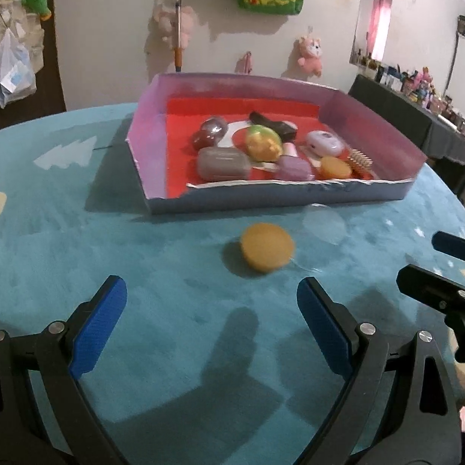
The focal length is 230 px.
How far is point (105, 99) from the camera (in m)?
1.13
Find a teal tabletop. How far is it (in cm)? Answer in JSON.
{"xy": [61, 261], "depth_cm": 14.9}
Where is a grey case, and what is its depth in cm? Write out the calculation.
Pixel: (221, 164)
Edges: (196, 164), (251, 164)
Apparent size = 251 - 196 = 55 px
Real size ≈ 5.1 cm
Depth = focal length * real size / apparent size = 230 * 5.1 / 55 = 21.3 cm
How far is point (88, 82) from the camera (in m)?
1.03
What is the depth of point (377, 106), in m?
1.01
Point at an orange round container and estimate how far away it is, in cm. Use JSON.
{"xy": [267, 249], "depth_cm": 15.1}
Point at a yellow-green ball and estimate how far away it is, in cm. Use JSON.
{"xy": [263, 142], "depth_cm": 22.4}
